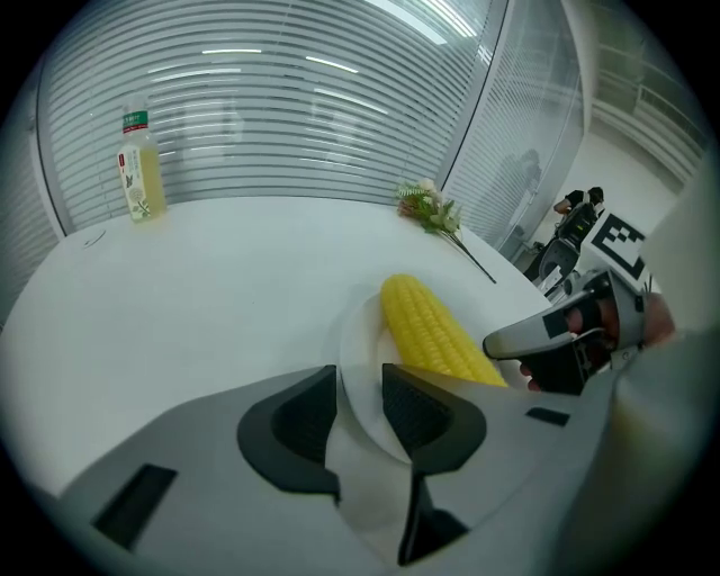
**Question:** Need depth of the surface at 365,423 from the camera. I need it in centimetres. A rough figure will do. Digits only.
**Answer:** 8

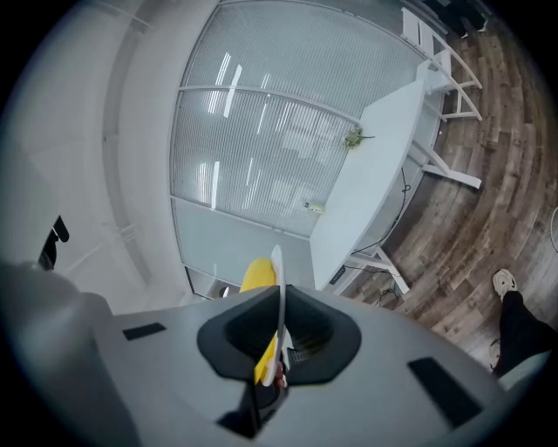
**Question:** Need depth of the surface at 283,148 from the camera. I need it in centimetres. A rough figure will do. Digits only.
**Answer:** 96

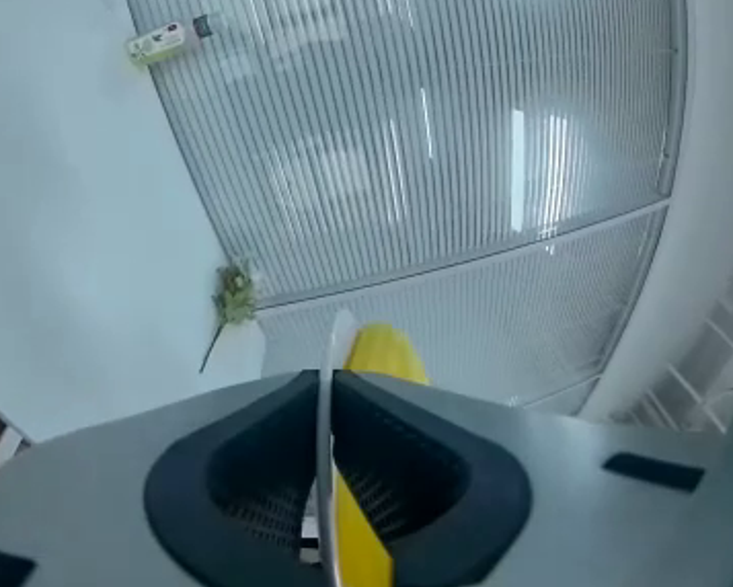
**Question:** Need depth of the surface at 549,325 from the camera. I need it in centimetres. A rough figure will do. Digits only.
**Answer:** 125

